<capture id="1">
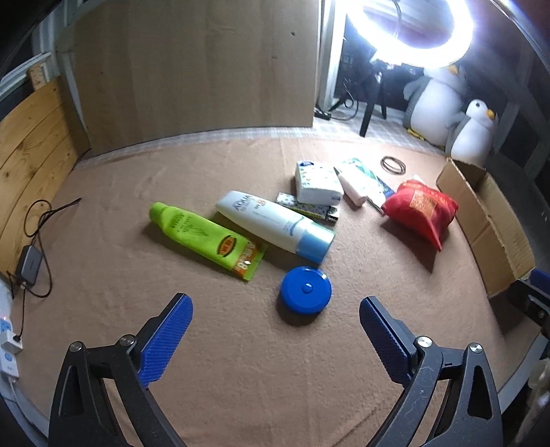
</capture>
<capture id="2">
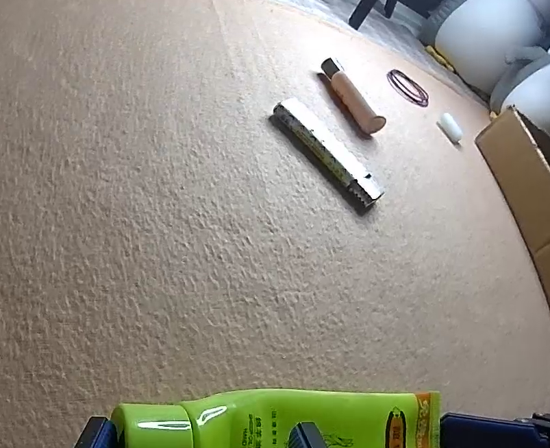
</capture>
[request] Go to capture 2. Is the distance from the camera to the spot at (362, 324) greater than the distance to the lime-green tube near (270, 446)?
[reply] yep
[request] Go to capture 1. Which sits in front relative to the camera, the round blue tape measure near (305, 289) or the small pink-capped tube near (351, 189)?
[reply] Looks like the round blue tape measure.
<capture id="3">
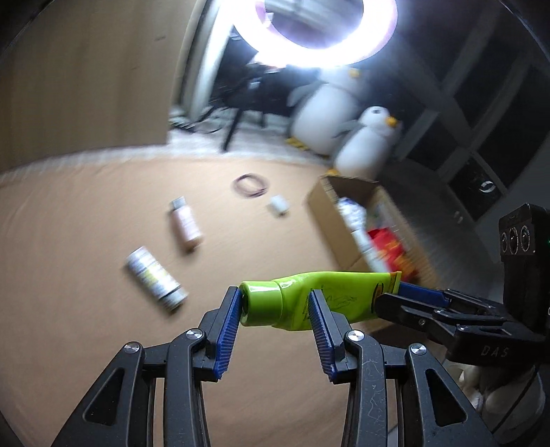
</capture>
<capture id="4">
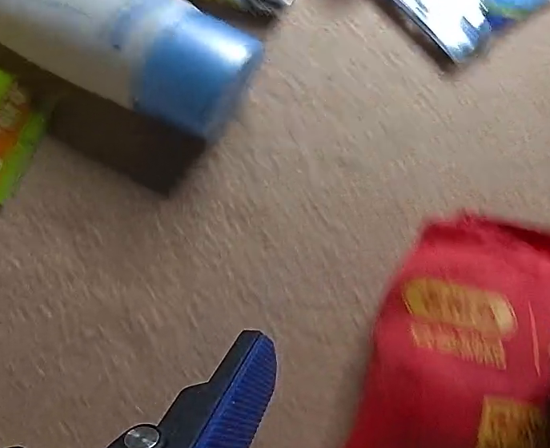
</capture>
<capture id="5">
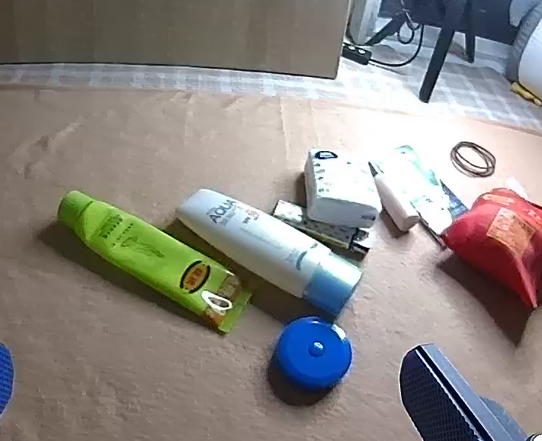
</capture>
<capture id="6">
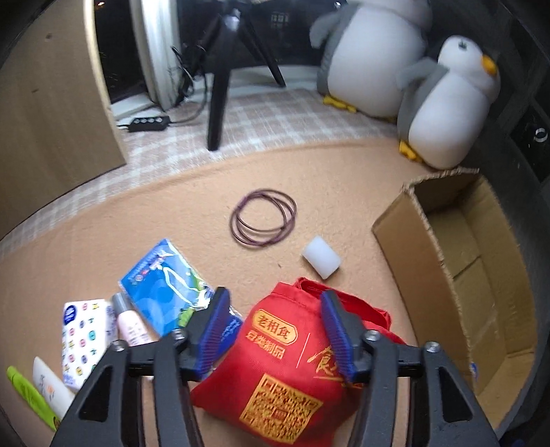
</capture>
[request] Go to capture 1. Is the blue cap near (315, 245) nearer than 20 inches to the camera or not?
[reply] yep
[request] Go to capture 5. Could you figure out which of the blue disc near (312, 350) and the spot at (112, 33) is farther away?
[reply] The spot at (112, 33), it's more distant.
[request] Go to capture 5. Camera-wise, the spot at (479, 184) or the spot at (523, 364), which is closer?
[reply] It looks like the spot at (523, 364) is nearer.
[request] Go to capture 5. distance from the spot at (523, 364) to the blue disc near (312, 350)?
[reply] roughly 7.1 inches
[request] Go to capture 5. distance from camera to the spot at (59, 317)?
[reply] About 11.5 inches.
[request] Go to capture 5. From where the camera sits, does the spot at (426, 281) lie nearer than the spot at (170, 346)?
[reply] nope
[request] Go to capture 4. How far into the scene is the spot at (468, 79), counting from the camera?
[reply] Close to 7.9 inches.
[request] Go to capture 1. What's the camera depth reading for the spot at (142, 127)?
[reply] 13.9 inches or so.
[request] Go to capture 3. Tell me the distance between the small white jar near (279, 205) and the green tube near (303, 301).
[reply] Roughly 9.2 inches.
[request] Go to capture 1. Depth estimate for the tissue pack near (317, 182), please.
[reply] Around 9.8 inches.
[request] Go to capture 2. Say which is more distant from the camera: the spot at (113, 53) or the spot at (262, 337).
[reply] Looks like the spot at (113, 53).
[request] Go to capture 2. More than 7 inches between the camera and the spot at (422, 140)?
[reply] yep
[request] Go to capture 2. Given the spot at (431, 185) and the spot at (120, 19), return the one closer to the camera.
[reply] Going with the spot at (120, 19).
